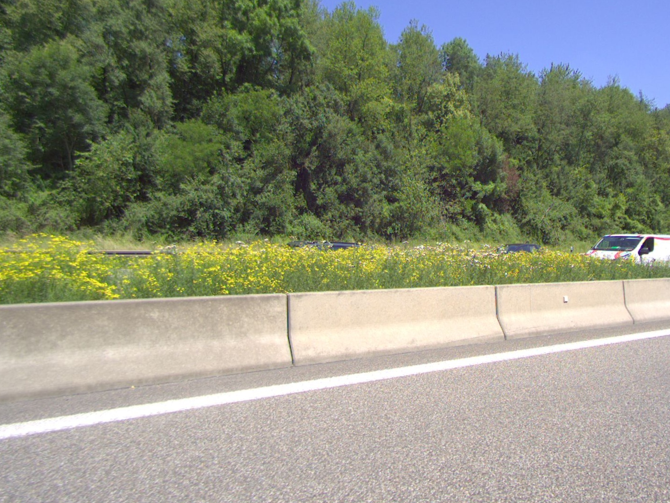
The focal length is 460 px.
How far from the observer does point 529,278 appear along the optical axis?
26.3 ft

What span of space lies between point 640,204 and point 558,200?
17.0 metres

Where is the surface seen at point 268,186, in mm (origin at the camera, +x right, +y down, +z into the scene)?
(-4780, -4536, 34142)

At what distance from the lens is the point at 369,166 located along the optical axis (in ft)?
127

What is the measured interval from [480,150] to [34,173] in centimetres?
3708

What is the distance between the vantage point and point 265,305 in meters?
5.64

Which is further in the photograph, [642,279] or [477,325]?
[642,279]

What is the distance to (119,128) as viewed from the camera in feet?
97.0

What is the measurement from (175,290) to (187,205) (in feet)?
84.9

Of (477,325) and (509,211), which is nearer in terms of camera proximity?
(477,325)

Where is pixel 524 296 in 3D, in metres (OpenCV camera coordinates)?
(3.18, 0.72, 7.60)

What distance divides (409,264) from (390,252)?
80 centimetres

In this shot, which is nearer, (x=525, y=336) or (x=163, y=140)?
(x=525, y=336)

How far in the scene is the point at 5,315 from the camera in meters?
4.54

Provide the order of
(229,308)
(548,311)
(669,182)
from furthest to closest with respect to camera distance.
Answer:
(669,182) > (548,311) > (229,308)

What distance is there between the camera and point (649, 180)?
64.0 metres

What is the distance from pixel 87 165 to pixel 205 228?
7.72 meters

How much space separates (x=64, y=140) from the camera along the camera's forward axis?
30.6 m

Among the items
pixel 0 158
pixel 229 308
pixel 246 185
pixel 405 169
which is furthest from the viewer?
pixel 405 169

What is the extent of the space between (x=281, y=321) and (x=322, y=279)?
88 cm

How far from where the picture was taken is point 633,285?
9.09 m

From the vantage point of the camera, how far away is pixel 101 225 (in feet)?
98.7

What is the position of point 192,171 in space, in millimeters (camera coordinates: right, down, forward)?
(-10045, -5422, 33719)
